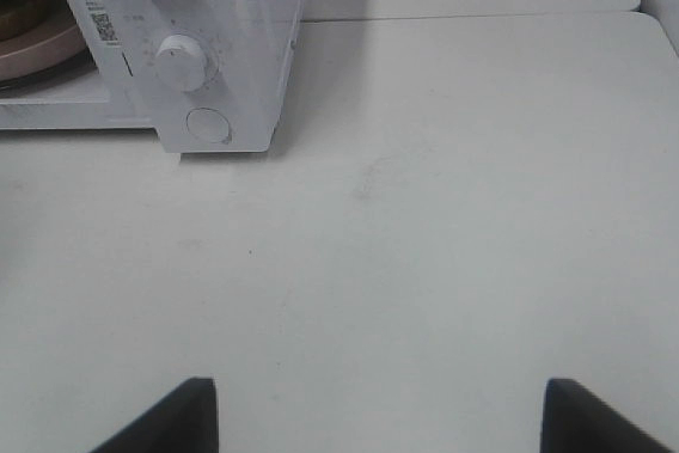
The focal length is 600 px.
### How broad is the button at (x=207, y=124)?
0.035 meters

